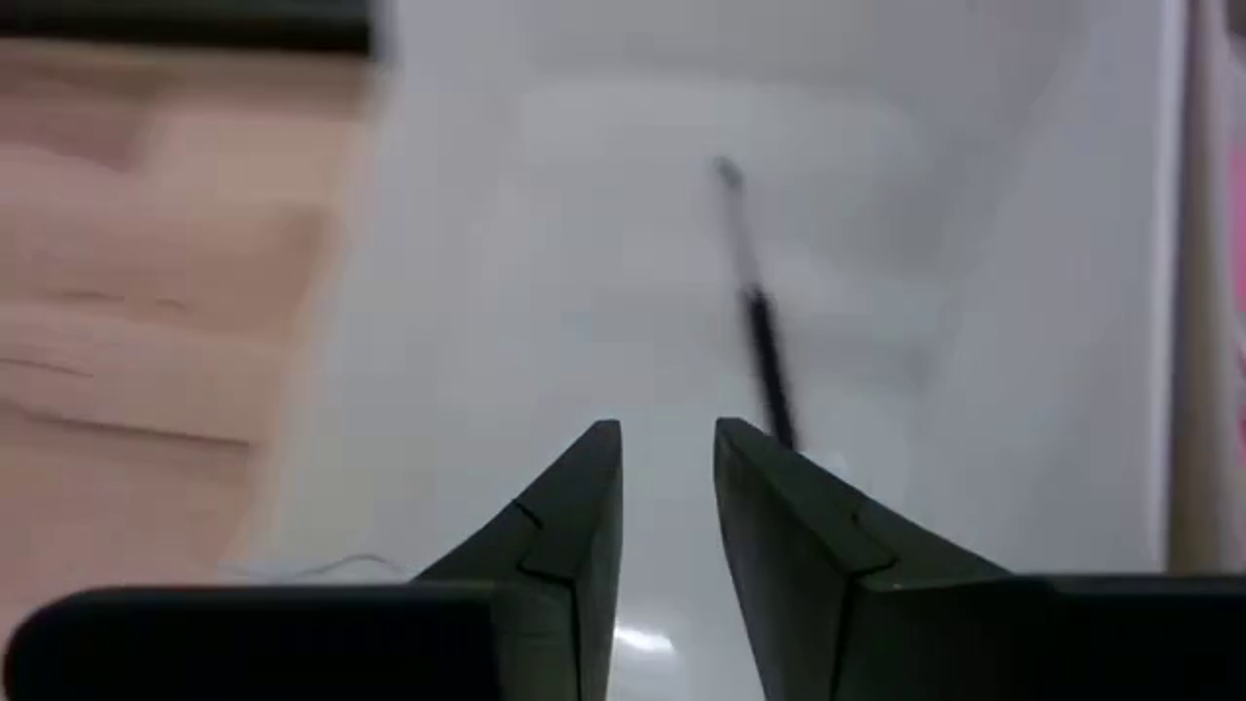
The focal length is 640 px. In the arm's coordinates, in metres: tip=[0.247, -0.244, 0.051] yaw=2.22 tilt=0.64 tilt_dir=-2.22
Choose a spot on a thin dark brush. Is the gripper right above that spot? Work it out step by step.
Thin dark brush: at (756, 335)
Where the gripper would land: (705, 476)
Gap right in the picture ≈ 0.015 m
Gap up in the picture ≈ 0.038 m
Picture right, in the arm's axes = (cos(yaw), sin(yaw)) = (cos(2.22), sin(2.22)) = (-0.605, 0.797)
Picture up, in the arm's axes = (-sin(yaw), cos(yaw)) = (-0.797, -0.605)
Move = gap right × picture right + gap up × picture up = 0.015 × (-0.605, 0.797) + 0.038 × (-0.797, -0.605) = (-0.039, -0.011) m
New position = tip + move = (0.247, -0.244) + (-0.039, -0.011) = (0.208, -0.255) m
Distance to move = √((-0.039)² + (-0.011)²) = 0.041 m
Lined up (within 0.02 m)? 0.041 ≥ 0.02, so no
